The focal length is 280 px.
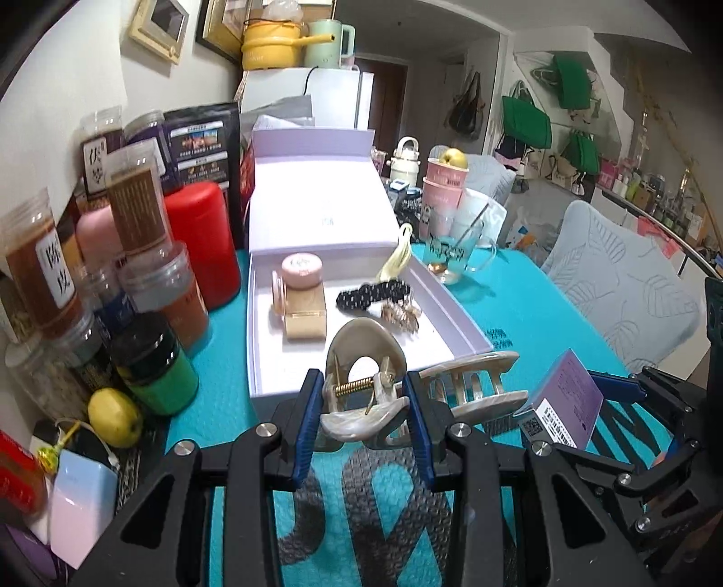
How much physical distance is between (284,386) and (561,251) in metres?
0.67

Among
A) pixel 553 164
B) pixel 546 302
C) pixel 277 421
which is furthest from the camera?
pixel 553 164

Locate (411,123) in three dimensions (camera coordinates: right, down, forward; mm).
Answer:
(680, -2371, 3022)

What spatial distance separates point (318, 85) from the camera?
0.80 m

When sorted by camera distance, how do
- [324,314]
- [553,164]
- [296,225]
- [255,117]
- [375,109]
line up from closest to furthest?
1. [324,314]
2. [296,225]
3. [255,117]
4. [553,164]
5. [375,109]

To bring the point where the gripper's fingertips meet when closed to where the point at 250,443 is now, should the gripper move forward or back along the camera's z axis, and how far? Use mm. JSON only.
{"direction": "back", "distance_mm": 60}

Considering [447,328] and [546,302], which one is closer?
[447,328]

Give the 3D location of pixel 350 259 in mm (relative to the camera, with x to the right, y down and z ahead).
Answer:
(-13, -65, 387)

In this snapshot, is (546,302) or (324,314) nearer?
(324,314)

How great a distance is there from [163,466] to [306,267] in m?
0.27

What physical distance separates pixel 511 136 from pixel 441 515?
218.6 centimetres

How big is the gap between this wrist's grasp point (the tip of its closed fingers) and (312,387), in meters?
0.03

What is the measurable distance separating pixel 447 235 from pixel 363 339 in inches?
12.42

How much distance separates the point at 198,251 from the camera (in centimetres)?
27.8

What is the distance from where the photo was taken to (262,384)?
0.25 meters

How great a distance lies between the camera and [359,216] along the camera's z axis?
0.40 m

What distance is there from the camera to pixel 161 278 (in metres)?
0.21

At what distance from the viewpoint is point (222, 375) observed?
0.25 m

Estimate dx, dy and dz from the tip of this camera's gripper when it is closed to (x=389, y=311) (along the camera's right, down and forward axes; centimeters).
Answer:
(3.6, -2.7, 19.9)

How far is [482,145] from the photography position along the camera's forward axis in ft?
5.63

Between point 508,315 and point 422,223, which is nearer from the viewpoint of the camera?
point 508,315

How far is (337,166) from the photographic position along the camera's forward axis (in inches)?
17.67

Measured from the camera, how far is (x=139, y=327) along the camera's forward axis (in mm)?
190

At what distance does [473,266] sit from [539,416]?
16.73 inches

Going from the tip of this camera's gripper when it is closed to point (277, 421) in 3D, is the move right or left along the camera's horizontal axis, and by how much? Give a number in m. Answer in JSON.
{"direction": "left", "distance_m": 0.027}

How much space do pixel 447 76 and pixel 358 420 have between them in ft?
10.96

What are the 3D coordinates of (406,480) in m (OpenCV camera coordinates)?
(0.038, 0.143, 0.192)
